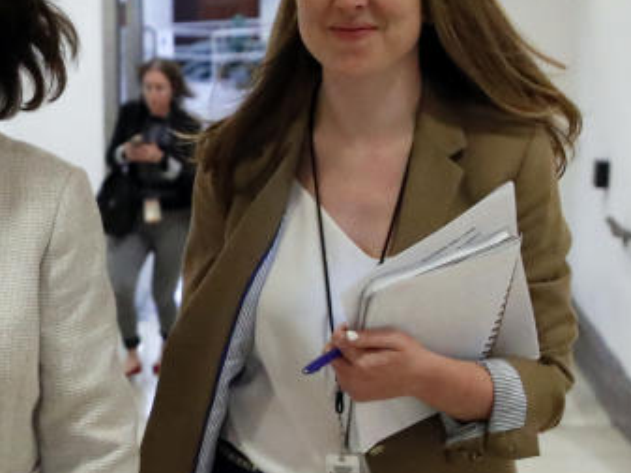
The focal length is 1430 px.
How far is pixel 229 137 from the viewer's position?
1975 mm

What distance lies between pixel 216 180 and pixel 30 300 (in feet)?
1.15

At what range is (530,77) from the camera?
194 centimetres

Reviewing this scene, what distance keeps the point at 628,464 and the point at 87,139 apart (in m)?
4.29

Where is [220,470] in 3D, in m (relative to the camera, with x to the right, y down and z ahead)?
(-0.13, 0.32, 1.96)

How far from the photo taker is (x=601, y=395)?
720 centimetres

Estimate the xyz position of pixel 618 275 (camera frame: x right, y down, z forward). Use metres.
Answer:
(1.46, 0.20, 7.22)

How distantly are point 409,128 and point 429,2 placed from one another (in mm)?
168

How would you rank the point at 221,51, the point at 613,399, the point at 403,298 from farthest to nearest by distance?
the point at 221,51 → the point at 613,399 → the point at 403,298

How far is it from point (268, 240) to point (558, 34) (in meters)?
7.40

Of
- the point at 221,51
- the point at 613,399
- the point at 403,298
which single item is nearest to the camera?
the point at 403,298

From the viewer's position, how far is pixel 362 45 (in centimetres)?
185

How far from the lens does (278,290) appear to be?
1.88 m

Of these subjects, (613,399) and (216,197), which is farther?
(613,399)

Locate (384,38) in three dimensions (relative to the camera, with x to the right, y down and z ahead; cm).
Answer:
(8, -25, 186)

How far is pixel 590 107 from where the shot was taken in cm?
837

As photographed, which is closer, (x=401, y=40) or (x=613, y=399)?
(x=401, y=40)

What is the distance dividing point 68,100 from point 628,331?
388 centimetres

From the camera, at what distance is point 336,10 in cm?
185

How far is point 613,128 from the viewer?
299 inches

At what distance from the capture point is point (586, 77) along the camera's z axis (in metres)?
8.51

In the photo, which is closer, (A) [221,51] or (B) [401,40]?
(B) [401,40]

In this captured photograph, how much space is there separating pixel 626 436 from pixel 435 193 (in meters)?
4.95
